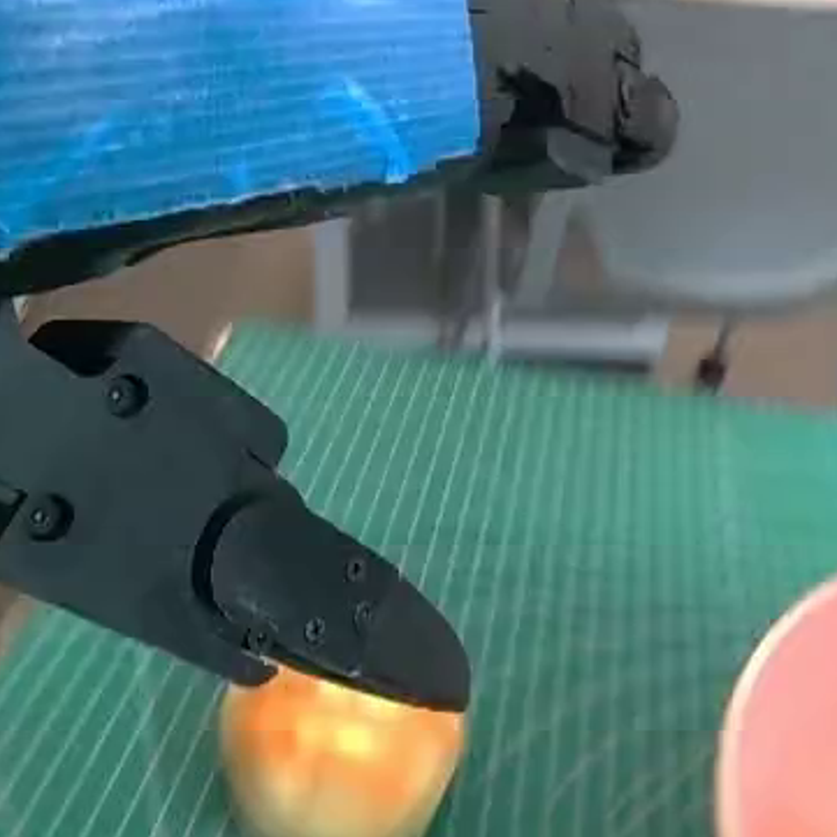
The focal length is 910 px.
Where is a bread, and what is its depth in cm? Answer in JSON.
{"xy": [339, 773], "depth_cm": 24.8}
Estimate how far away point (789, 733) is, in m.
0.252
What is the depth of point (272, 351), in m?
0.481
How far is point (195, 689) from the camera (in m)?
0.310
